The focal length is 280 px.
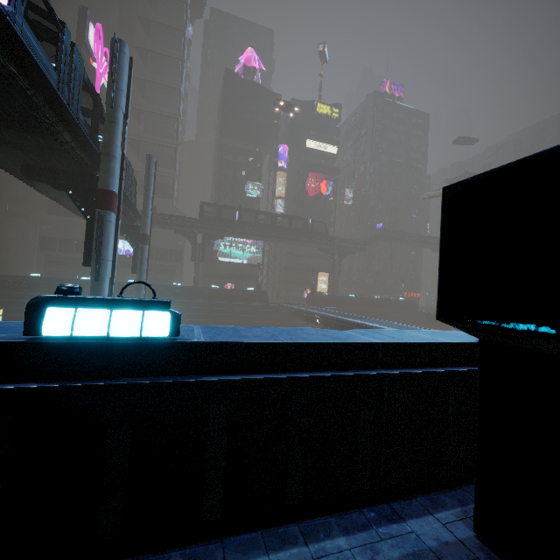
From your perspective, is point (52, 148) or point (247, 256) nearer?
point (52, 148)

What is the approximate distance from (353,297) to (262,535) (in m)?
51.4

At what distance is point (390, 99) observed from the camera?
70.1 meters

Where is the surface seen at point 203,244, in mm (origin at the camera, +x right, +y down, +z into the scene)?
(-12740, -5897, 46594)

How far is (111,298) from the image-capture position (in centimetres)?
273

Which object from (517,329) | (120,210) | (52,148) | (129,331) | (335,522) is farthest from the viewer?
(120,210)

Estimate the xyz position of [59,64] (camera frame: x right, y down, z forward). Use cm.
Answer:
(-838, -821, 1066)

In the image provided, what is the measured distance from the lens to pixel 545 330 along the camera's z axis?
2.08 meters

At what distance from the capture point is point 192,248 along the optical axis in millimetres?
46250

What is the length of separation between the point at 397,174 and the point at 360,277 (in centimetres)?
2659

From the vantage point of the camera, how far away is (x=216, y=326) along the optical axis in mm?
4094

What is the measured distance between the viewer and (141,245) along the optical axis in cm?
2772

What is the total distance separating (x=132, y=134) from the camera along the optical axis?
5372 cm

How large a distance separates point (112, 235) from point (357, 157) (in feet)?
223

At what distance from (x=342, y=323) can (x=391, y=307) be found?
29.5 meters

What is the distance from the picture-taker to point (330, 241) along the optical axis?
167 feet

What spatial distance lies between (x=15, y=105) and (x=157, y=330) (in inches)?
463

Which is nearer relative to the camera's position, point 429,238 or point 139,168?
point 139,168

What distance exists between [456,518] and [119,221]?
1831 cm

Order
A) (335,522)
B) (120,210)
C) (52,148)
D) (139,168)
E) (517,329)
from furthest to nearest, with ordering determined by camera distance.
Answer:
(139,168), (120,210), (52,148), (335,522), (517,329)

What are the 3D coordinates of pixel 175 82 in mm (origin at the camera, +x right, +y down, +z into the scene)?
(-20994, -39617, 56219)

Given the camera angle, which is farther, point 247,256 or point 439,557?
point 247,256

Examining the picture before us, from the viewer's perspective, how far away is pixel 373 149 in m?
64.1
